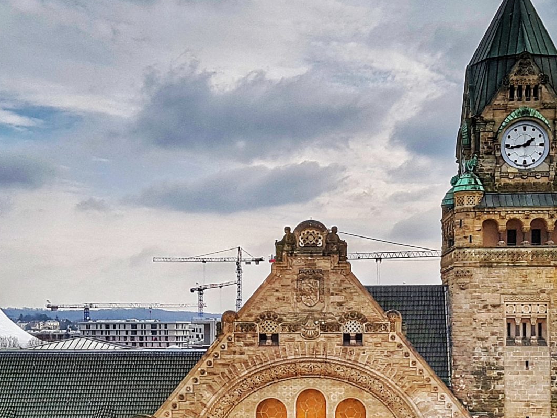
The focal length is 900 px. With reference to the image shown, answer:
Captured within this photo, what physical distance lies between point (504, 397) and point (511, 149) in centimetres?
1387

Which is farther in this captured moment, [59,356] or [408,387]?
[59,356]

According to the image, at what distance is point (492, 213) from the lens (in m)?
49.2

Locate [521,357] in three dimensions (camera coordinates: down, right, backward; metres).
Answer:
(8.00, 13.16, -47.62)

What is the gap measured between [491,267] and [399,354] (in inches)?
285

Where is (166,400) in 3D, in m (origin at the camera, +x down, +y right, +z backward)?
(10.18, -5.96, -47.18)

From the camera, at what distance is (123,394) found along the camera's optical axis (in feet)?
175

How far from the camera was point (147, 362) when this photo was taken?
5569 centimetres

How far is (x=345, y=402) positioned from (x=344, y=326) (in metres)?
4.20

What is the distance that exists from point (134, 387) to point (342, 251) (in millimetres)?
16354

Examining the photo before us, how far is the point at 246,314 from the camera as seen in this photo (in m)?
47.0

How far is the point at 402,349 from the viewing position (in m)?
46.4

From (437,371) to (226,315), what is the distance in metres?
13.6

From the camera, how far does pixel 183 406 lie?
46.5 m

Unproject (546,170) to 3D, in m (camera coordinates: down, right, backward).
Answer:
(-2.11, 15.00, -50.21)

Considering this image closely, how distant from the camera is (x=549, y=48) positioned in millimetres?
52013

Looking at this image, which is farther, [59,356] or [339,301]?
[59,356]

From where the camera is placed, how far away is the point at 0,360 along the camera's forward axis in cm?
5576

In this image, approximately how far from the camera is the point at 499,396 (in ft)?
155

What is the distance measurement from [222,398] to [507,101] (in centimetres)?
2284

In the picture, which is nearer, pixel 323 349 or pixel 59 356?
pixel 323 349
